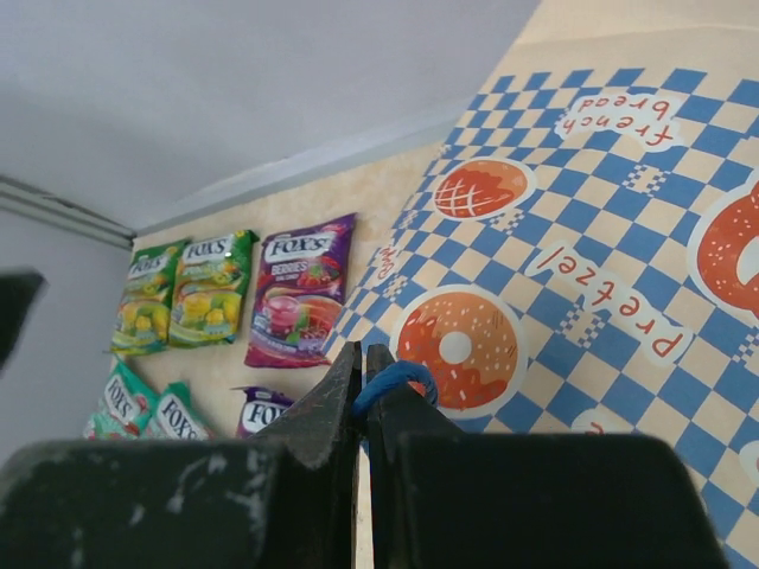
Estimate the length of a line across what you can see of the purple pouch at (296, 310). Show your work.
Actual size ≈ 15.3 cm
Opposite edges: (288, 366), (309, 228)
Size in pixels = √((309 − 288)² + (366 − 228)²) = 140 px
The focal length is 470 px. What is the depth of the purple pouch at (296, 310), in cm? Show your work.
Distance = focal length × actual size ÷ size in pixels = 470 × 15.3 ÷ 140 = 51.4 cm
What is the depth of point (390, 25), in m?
0.396
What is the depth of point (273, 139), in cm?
55.9
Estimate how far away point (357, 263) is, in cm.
49.2
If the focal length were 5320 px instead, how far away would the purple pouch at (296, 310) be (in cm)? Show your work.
Distance = focal length × actual size ÷ size in pixels = 5320 × 15.3 ÷ 140 = 581.4 cm
